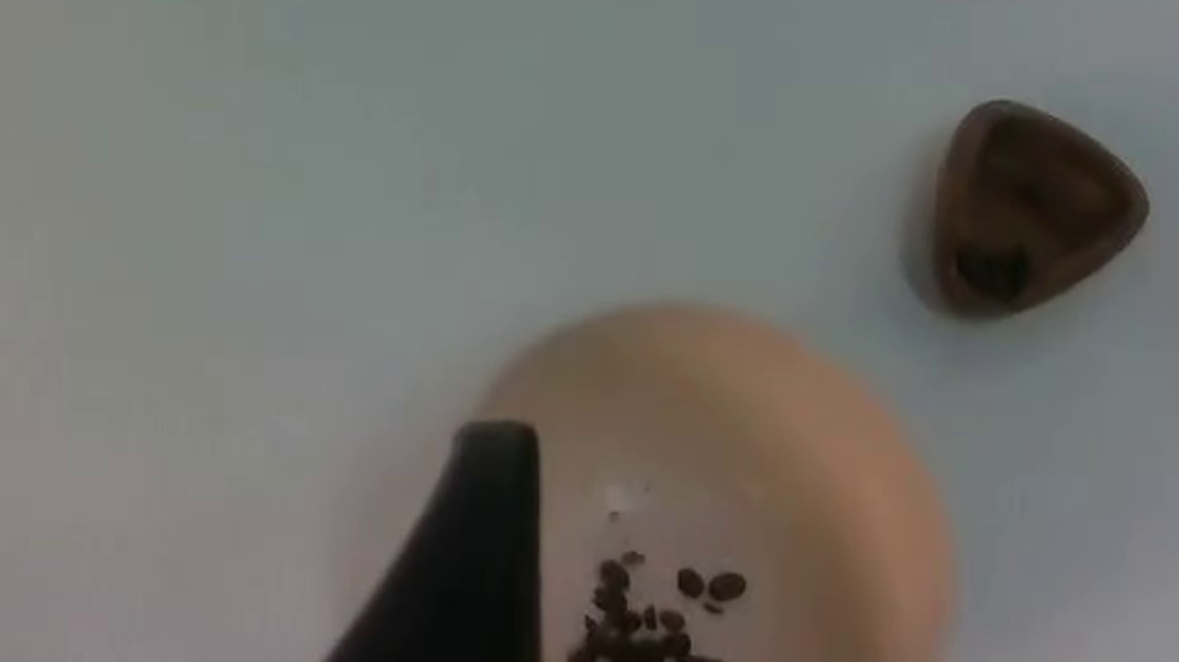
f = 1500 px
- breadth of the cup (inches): 2.7
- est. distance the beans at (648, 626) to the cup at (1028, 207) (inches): 9.1
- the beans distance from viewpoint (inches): 18.7
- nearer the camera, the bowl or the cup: bowl
